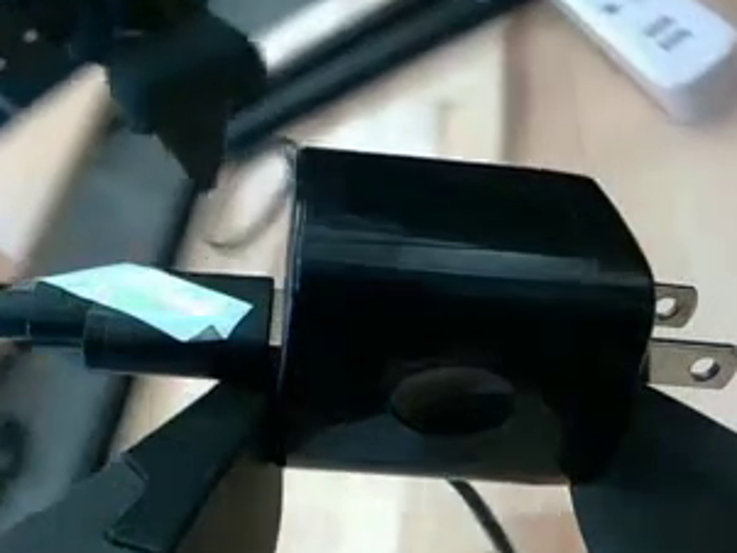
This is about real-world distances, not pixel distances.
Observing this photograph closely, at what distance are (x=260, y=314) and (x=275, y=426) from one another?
0.044 ft

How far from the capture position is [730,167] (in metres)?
0.36

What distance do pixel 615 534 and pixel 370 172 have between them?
5.0 centimetres

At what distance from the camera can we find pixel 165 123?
1.077 feet

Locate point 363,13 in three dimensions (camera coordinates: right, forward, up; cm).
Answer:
(-0.5, 65.2, 21.9)

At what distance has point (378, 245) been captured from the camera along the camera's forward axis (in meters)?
0.08

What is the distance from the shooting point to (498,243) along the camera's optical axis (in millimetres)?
86

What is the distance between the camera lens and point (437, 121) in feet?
1.73

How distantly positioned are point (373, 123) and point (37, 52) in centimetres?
27.4

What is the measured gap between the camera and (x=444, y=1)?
0.58 meters

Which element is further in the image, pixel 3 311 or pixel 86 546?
pixel 3 311

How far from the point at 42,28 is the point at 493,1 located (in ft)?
1.03

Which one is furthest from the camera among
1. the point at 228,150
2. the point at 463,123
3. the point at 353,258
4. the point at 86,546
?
the point at 228,150

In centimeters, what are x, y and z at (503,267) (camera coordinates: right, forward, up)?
(1.4, 8.4, 0.1)

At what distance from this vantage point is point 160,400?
21.27 inches

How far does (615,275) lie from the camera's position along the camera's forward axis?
8.4 centimetres

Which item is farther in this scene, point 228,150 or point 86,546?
point 228,150

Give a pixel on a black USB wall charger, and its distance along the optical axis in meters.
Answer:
[466, 316], 0.083 meters
